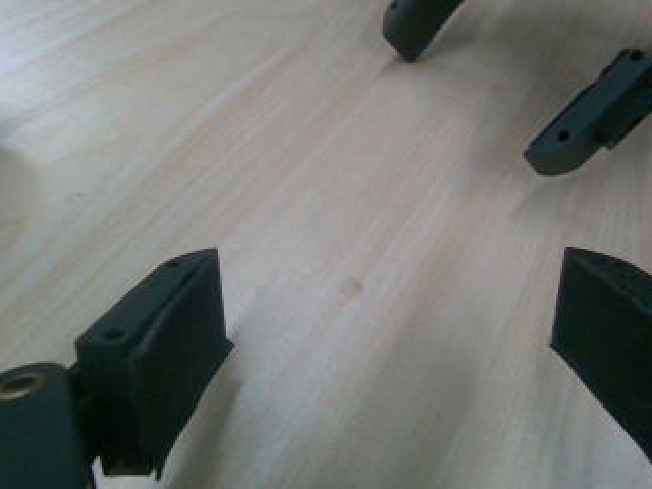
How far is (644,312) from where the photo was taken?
6.7cm

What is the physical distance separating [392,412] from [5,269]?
0.347 ft

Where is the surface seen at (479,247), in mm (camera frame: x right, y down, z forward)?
(49, 1, 138)

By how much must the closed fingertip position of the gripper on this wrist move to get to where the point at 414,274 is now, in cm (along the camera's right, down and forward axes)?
(1.1, 0.2, 1.8)

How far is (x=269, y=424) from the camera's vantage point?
0.340 ft

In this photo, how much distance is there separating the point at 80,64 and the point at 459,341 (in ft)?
0.527

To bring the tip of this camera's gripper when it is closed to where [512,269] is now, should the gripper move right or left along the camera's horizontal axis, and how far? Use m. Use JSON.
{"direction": "right", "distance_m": 0.043}

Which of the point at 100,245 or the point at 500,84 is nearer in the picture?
the point at 100,245

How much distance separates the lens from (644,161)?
170 millimetres

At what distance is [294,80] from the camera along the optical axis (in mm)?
170

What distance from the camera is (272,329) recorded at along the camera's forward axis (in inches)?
4.58

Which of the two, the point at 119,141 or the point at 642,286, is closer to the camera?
the point at 642,286

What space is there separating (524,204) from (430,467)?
93 mm

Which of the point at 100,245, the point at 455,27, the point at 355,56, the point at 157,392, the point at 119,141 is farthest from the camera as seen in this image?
the point at 455,27

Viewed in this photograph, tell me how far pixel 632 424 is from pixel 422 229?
80 millimetres

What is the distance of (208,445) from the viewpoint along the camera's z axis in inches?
3.94

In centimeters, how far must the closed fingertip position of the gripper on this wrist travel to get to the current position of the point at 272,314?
3.3

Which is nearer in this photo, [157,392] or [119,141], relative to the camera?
[157,392]

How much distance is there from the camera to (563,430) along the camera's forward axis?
0.110 meters

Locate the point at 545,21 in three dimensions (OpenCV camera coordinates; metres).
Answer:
(0.112, -0.114, 0.219)

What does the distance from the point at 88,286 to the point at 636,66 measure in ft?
0.522

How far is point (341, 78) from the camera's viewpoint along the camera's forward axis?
174mm

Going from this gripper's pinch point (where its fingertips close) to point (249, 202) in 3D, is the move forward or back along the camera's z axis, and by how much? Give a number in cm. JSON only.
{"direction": "forward", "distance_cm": 2.5}

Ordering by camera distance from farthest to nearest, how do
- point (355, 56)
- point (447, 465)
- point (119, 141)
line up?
point (355, 56)
point (119, 141)
point (447, 465)

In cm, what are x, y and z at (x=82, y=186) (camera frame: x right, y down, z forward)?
(-7.2, -1.7, 13.3)

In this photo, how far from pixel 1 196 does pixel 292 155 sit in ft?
0.280

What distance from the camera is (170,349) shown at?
0.072 metres
